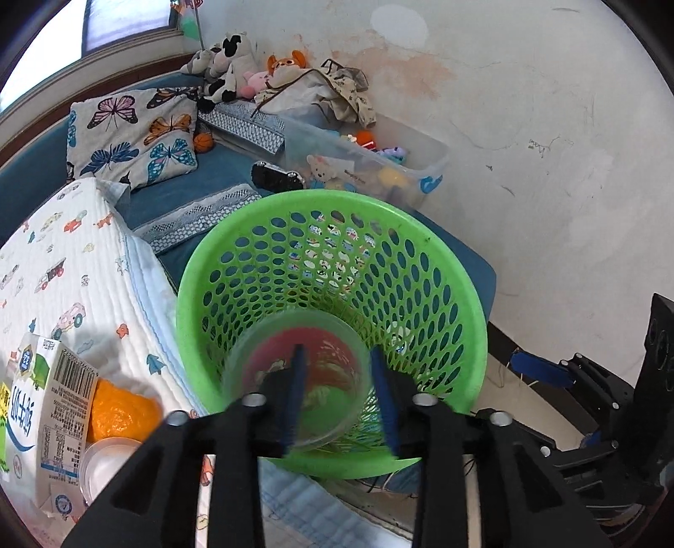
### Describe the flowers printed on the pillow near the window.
The pillow is printed with butterflies, not flowers.

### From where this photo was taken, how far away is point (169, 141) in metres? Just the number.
0.712

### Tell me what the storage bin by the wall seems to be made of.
It seems to be made of translucent plastic.

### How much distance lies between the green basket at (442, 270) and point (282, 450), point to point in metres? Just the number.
0.250

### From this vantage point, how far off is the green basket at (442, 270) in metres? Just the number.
0.265

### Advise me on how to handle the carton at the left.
Grip its sides gently without crushing it.

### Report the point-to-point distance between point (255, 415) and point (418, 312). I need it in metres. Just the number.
0.266

